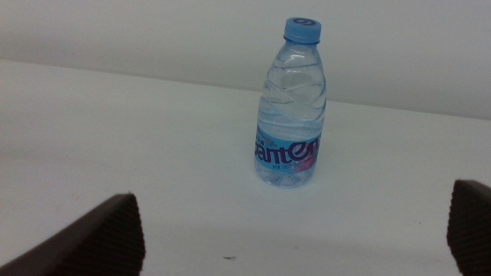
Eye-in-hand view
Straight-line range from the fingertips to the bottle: 23.2 cm.
